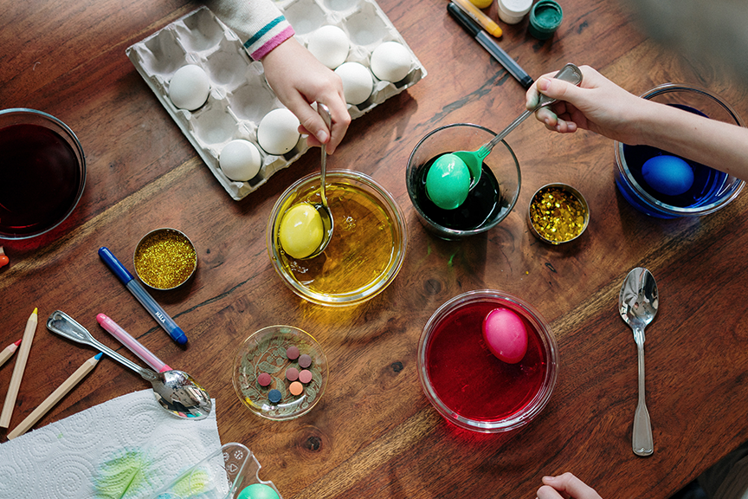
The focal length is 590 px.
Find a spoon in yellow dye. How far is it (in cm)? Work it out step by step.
Location: (309, 217)
Edge pixels: (300, 258), (328, 109)
Span in pixels = √((328 − 300)² + (258 − 109)²) = 152 px
Real span ≈ 14.9 cm
Distance from the camera = focal length × real span / span in pixels = 590 × 14.9 / 152 = 57.8 cm
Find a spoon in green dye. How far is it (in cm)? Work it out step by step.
Location: (471, 161)
Edge pixels: (429, 197), (578, 68)
Span in pixels = √((578 − 429)² + (197 − 68)²) = 197 px
Real span ≈ 19.0 cm
Distance from the camera = focal length × real span / span in pixels = 590 × 19.0 / 197 = 56.9 cm
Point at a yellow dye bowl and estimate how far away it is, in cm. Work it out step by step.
Location: (349, 242)
Edge pixels: (309, 301), (375, 183)
Span in pixels = √((375 − 309)² + (301 − 183)²) = 135 px
Real span ≈ 13.9 cm
Distance from the camera = focal length × real span / span in pixels = 590 × 13.9 / 135 = 60.7 cm
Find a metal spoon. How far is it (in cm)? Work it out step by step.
Location: (637, 319)
Edge pixels: (637, 267), (642, 454)
Span in pixels = √((642 − 637)² + (454 − 267)²) = 187 px
Real span ≈ 19.1 cm
Distance from the camera = focal length × real span / span in pixels = 590 × 19.1 / 187 = 60.3 cm
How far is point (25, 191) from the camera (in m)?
0.58
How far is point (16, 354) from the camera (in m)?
0.59
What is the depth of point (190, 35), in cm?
62.4
